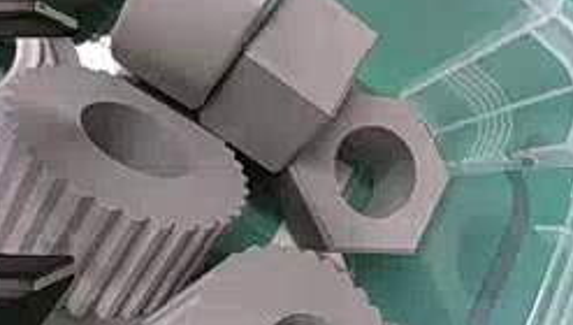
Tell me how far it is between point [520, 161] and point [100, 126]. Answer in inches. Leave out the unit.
7.8

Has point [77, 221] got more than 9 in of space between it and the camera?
No.

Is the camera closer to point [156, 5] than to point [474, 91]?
Yes.

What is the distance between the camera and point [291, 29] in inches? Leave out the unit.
8.7

